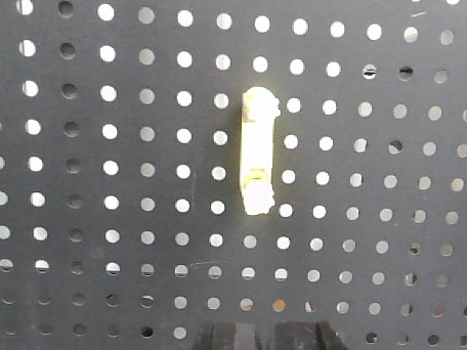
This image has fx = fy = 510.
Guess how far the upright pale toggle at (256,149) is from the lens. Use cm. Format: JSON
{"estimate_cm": 21.7}
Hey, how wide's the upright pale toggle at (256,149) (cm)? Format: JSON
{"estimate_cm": 1.4}
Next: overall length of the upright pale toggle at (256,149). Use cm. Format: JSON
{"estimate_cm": 5.6}
